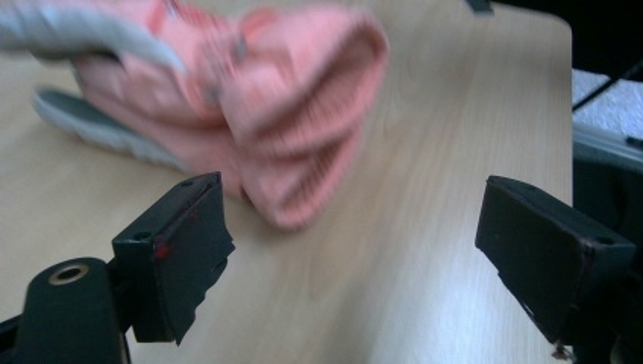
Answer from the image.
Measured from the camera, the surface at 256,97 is 144 mm away.
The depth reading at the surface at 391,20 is 323 mm.
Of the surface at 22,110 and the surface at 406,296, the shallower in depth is the surface at 406,296.
